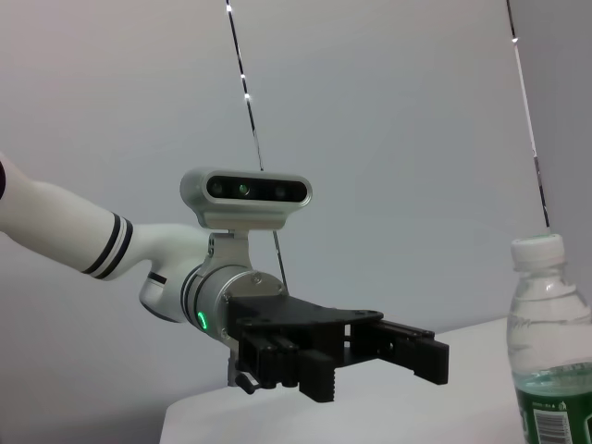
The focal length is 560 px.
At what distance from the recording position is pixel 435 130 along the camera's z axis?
32.93 inches

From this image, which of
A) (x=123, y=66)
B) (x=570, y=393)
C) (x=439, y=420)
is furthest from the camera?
(x=123, y=66)

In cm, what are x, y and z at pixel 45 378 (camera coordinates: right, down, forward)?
(-35.0, 21.2, 77.3)

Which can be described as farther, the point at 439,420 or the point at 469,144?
the point at 469,144

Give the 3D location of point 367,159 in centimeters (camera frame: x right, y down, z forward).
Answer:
(9.6, -9.5, 82.6)

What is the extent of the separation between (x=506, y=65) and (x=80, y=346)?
2.416 ft

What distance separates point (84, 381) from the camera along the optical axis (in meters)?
0.779

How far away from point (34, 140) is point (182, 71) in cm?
21.9

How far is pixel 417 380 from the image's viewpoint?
2.173ft

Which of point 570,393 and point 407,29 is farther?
point 407,29

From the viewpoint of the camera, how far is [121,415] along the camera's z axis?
78.9 cm

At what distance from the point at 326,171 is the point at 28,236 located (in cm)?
46.7

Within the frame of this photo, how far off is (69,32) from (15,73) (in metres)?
0.090

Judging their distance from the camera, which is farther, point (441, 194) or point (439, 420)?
point (441, 194)

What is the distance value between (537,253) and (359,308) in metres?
0.489

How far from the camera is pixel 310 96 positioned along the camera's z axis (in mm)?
810

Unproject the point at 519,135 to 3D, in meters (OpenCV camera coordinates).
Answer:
(0.328, -0.133, 0.853)

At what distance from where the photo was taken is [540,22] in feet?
2.567

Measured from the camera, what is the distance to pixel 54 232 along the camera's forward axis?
17.16 inches

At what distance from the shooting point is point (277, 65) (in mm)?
802

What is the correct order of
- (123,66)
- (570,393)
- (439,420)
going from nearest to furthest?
(570,393) → (439,420) → (123,66)

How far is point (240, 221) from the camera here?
418 millimetres

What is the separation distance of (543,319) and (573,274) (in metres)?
0.530
